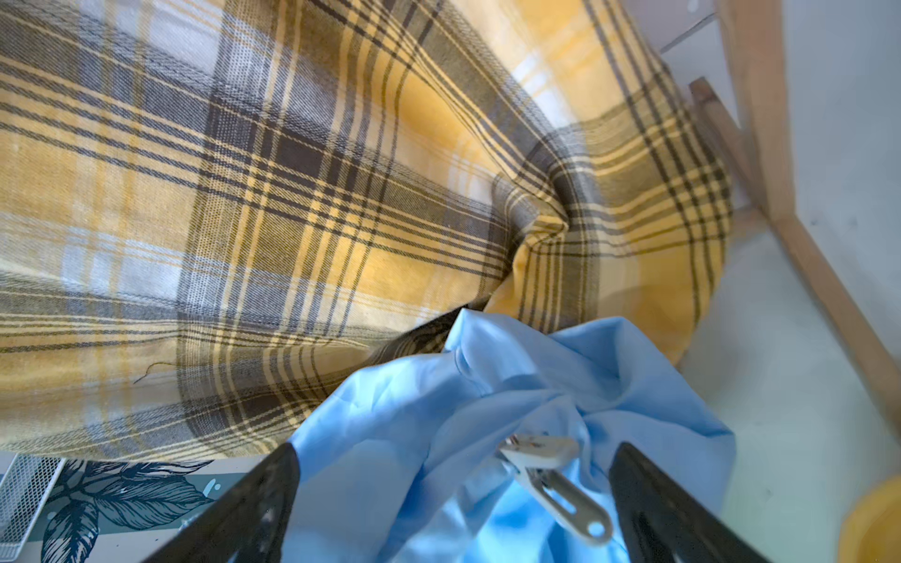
In the pointing direction, the distance still to close between the jaws and the soft yellow plaid shirt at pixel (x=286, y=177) is thirteen centimetres.
With respect to the fingers, the soft yellow plaid shirt is located on the left.
In the tool frame, the up-or-down offset from the tool line to the soft yellow plaid shirt is five centimetres up.
